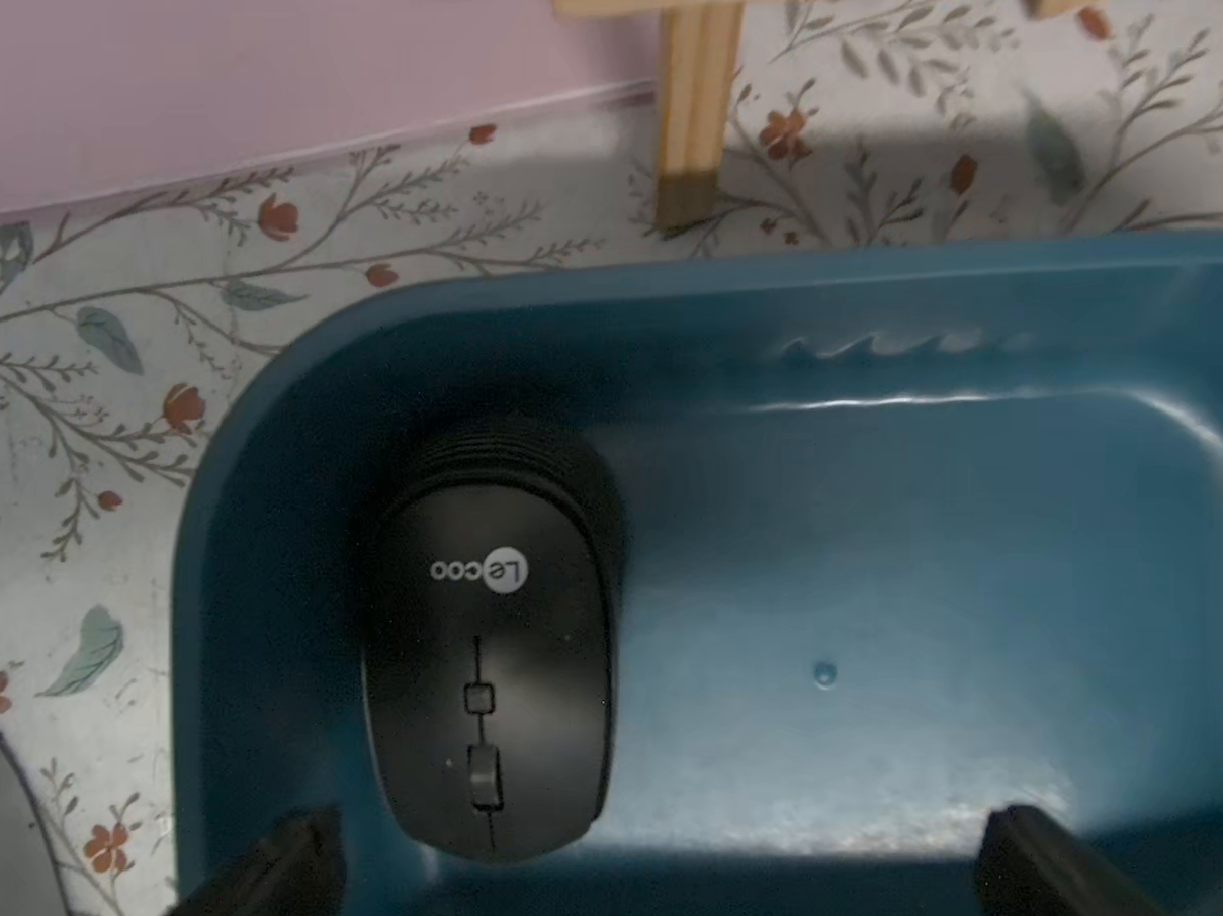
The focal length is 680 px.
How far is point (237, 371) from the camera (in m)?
0.180
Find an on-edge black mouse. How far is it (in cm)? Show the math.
Position in the image: (493, 555)
Edge pixels: (493, 421), (493, 860)
Size in the image = 860 - 421 = 439 px
Actual size ≈ 9.3 cm
Depth = focal length · actual size / size in the image = 680 · 9.3 / 439 = 14.4 cm
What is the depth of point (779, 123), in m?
0.178
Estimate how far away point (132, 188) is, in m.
0.173
